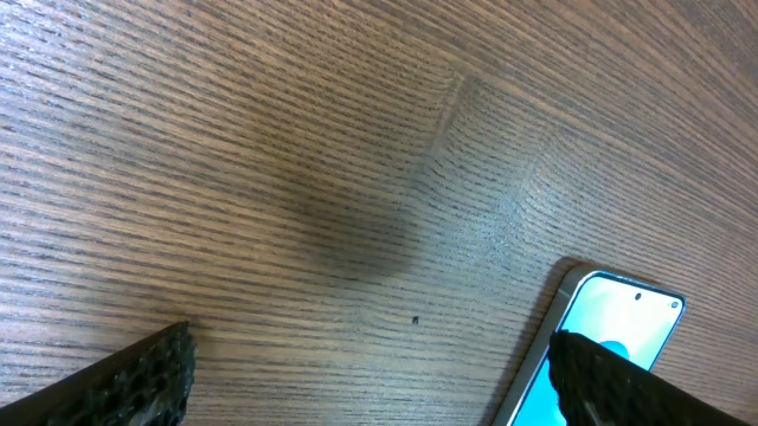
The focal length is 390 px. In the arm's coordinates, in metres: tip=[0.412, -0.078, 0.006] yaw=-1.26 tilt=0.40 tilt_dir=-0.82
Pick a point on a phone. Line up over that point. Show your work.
Phone: pixel (609, 307)
Spot straight below the gripper: (351, 308)
Offset right in the picture ≈ 0.101 m
Offset up in the picture ≈ -0.015 m
Picture right, in the arm's axes = (cos(yaw), sin(yaw)) = (cos(-1.26), sin(-1.26)) = (0.306, -0.952)
Picture up, in the arm's axes = (-sin(yaw), cos(yaw)) = (0.952, 0.306)
Move = offset right · picture right + offset up · picture up = 0.101 · (0.306, -0.952) + (-0.015) · (0.952, 0.306) = (0.017, -0.101) m
Goal = tip + move = (0.412, -0.078) + (0.017, -0.101) = (0.429, -0.179) m
Length of the move = √(0.017² + (-0.101)²) = 0.102 m
Lined up before moving (within 0.02 m)? 0.102 ≥ 0.02, so no
